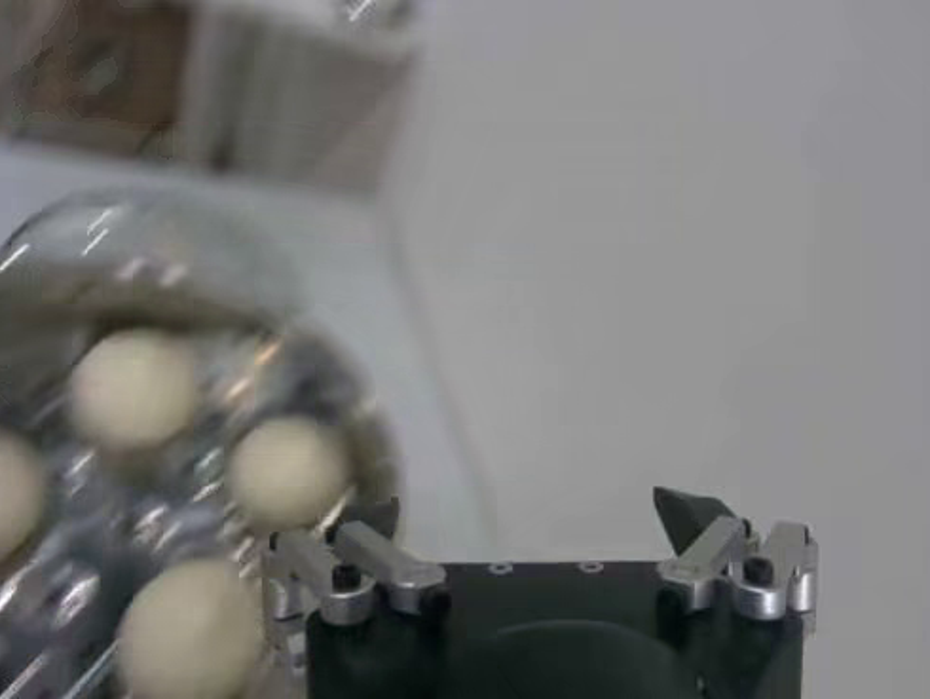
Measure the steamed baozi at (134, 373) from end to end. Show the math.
True size ~ 8.0 cm
Edges: (134, 329), (134, 449)
Size in pixels = 449 - 329 = 120 px
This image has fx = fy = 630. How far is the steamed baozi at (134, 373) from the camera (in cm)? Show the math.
Depth = focal length * true size / size in pixels = 630 * 8.0 / 120 = 42.0 cm
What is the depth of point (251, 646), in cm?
33.6
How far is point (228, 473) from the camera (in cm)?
41.6
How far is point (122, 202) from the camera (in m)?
0.712
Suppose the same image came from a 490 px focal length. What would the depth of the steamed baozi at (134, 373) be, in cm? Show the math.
Depth = focal length * true size / size in pixels = 490 * 8.0 / 120 = 32.7 cm
